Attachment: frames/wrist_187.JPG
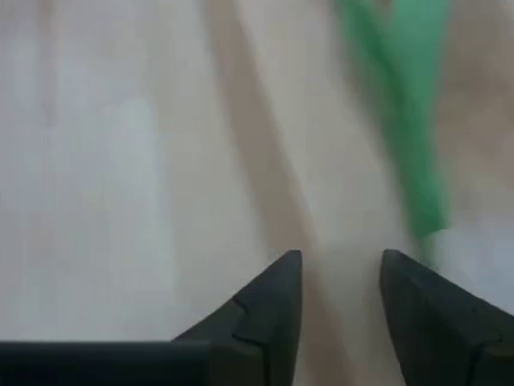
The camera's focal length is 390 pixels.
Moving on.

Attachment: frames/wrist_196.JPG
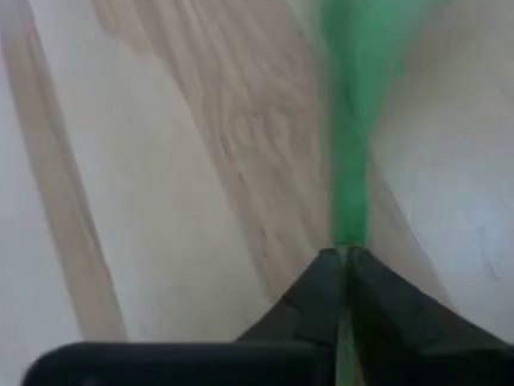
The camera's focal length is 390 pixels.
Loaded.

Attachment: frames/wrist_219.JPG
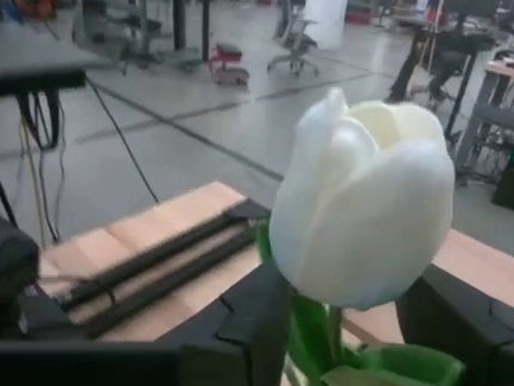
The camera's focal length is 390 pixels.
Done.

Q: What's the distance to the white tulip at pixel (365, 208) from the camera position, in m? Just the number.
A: 0.068
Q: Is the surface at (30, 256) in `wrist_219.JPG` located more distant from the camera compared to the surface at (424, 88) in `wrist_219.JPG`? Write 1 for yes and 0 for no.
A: 0
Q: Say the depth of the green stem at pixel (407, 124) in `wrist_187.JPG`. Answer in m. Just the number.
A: 0.119
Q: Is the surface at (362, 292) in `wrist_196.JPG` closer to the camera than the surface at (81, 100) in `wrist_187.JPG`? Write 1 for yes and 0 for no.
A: 1
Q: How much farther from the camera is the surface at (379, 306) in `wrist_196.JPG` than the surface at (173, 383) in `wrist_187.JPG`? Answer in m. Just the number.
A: 0.036
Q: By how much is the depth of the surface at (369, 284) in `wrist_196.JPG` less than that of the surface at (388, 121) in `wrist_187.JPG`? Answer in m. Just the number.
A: 0.041
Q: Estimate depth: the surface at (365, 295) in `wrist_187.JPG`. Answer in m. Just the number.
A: 0.106
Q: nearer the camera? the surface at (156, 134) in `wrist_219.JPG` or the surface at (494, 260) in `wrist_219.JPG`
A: surface at (494, 260) in `wrist_219.JPG`
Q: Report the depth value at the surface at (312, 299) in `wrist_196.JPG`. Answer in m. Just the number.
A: 0.074
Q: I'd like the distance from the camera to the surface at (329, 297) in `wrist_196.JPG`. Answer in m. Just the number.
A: 0.074
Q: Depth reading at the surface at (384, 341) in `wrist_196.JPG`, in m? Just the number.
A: 0.071
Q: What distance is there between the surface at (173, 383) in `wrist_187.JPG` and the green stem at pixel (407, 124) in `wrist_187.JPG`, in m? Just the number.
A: 0.107
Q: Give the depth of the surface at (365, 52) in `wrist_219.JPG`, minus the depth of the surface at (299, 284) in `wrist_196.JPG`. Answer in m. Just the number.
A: 5.263
